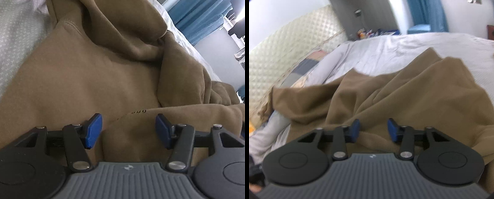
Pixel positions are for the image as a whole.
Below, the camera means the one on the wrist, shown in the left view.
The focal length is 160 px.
Q: Let me know the depth of the point at 100,105. [m] Leave out the unit.
A: 0.183
Q: Checking: how far is the point at 206,9 from my camera right now, in m? Leave out the unit.
A: 1.666
Q: I'd like to know the distance between the point at 31,10 and the large brown hooded sweatshirt at pixel 86,77. [m] Leave out the unit.
A: 0.149
